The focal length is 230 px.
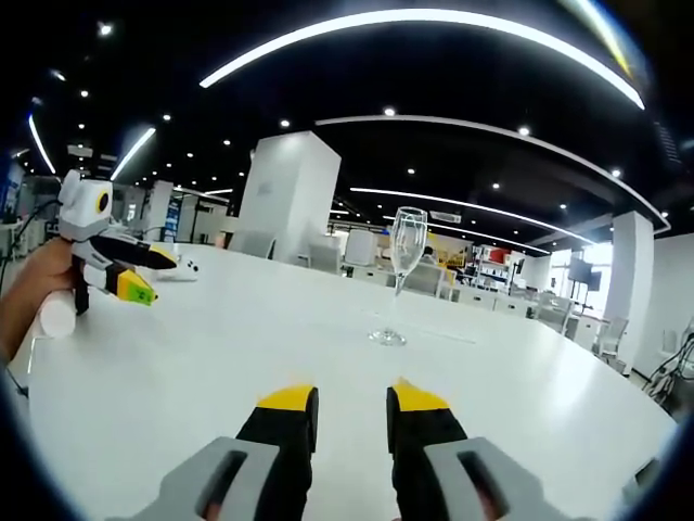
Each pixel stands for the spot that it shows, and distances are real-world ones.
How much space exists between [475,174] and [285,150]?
10.566 feet

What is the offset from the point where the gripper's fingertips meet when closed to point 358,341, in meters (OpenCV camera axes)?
(0.004, 0.057, 0.247)

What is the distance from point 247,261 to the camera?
118.6 cm

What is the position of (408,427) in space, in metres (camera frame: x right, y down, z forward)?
(0.022, 0.058, 0.072)

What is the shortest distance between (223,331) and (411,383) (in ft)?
0.892

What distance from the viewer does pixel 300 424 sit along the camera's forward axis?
0.071 metres

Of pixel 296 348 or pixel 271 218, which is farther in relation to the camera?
pixel 271 218

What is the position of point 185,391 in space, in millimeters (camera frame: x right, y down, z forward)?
(-149, 107, 150)

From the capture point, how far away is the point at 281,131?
3069 millimetres

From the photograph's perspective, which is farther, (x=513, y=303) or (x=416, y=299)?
(x=513, y=303)

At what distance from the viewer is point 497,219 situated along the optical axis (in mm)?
4812

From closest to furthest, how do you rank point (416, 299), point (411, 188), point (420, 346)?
point (420, 346) < point (416, 299) < point (411, 188)

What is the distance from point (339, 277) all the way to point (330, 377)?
1.000 m

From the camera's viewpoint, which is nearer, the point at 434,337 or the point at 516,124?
the point at 434,337

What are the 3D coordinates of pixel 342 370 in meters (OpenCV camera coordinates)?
(-0.009, 0.119, 0.268)

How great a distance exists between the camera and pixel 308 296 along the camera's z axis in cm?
63.8

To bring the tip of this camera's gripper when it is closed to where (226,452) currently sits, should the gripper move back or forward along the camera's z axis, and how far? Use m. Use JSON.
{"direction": "back", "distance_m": 0.077}

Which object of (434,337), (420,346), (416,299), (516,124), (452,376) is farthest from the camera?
(516,124)

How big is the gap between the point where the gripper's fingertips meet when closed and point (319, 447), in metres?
0.082

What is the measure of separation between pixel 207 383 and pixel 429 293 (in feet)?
7.720

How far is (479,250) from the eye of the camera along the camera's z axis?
16.977 ft

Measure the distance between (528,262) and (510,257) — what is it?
714mm

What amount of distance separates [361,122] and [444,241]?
12.124 ft

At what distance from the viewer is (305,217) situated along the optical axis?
3037mm

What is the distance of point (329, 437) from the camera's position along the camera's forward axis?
148mm

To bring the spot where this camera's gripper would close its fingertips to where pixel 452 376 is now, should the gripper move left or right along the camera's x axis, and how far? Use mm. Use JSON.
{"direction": "right", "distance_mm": 135}

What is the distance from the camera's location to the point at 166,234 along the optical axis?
5.953m
